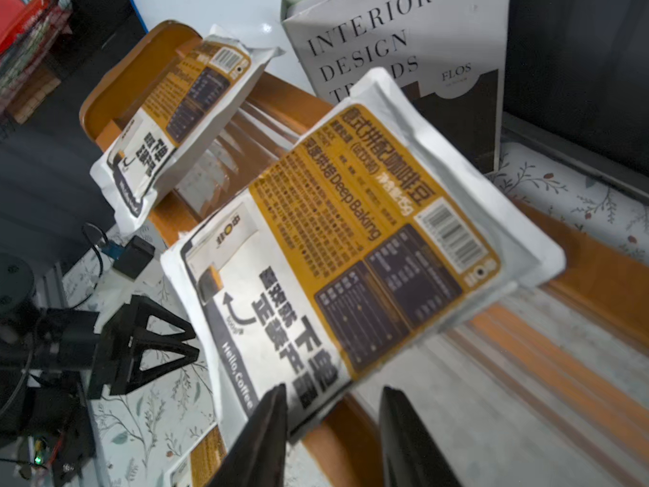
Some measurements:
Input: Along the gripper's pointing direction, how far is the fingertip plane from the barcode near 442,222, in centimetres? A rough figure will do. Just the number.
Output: 2
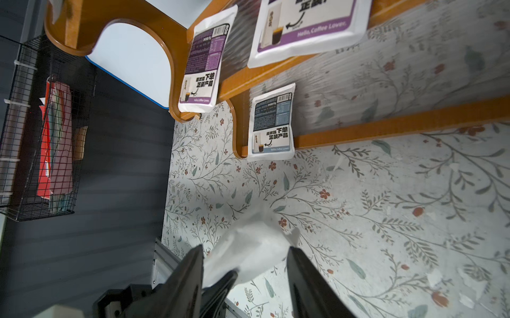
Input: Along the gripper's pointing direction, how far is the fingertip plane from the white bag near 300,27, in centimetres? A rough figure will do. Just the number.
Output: 10
